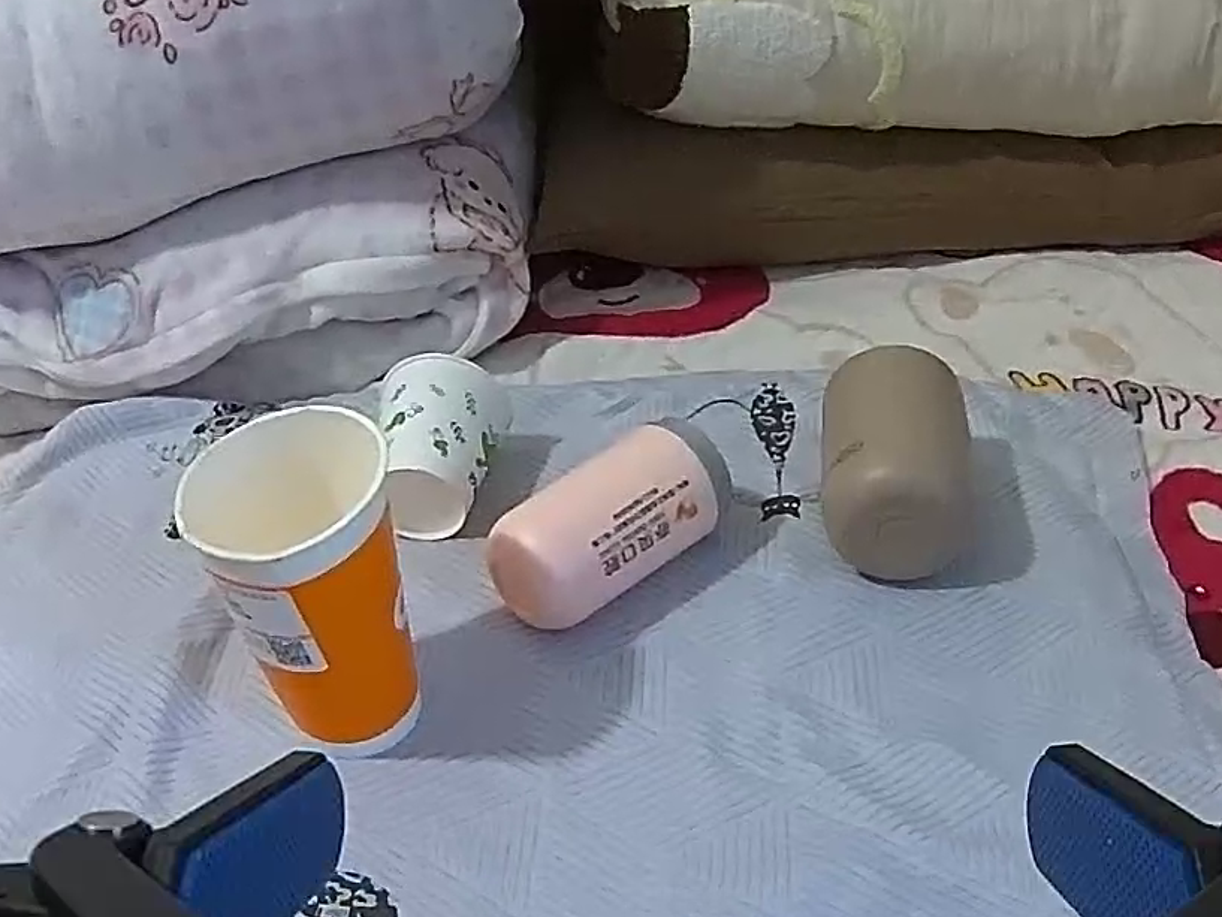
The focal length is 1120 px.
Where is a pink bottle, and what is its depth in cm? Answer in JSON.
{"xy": [643, 501], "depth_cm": 50.2}
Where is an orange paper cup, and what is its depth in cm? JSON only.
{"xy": [335, 576], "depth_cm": 38.4}
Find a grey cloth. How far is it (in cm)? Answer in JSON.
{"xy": [726, 826], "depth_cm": 43.0}
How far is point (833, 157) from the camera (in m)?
0.740
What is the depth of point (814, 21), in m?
0.660
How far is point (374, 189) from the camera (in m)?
0.632
